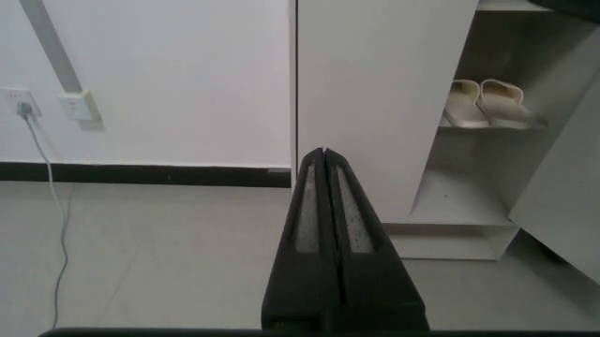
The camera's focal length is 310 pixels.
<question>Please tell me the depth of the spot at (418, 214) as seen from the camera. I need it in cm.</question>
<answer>67.7</answer>
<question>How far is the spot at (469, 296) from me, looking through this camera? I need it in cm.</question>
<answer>69.6</answer>
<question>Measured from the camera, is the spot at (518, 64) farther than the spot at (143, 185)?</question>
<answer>No.</answer>
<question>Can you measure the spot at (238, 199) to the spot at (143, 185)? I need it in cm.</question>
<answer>30.6</answer>
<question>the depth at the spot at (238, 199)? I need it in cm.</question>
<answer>89.6</answer>
